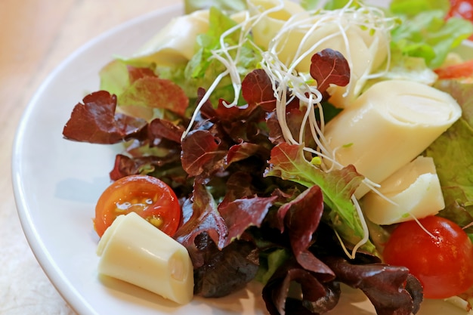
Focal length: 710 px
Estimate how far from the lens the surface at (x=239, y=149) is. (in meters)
The depth is 0.228 m.

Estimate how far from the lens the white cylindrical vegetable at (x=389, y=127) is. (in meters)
The depth is 0.231 m.

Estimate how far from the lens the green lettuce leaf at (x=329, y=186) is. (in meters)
The depth is 0.217 m.

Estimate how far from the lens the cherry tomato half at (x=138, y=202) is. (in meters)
The depth is 0.231 m.

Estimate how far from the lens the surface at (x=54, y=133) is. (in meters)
The depth is 0.261 m.

